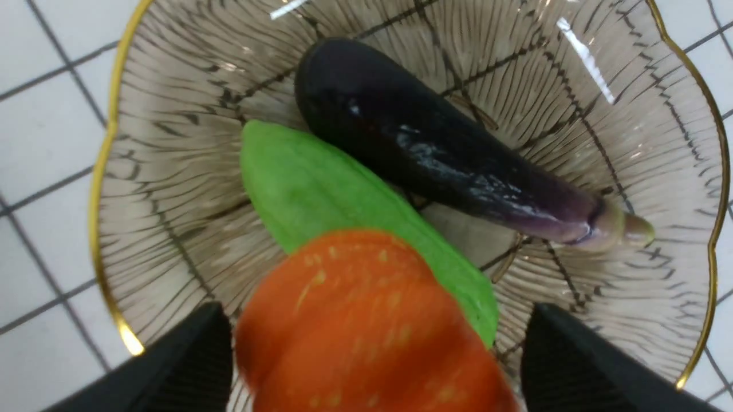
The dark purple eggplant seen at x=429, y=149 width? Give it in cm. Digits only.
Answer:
3.3
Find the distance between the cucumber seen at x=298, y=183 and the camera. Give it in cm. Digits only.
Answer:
17.6
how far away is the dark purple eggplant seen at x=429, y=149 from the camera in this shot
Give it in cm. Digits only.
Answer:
17.9
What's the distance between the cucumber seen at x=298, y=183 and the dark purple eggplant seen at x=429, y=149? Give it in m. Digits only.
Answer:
0.047
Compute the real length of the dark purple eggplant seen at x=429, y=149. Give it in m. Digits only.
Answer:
0.124
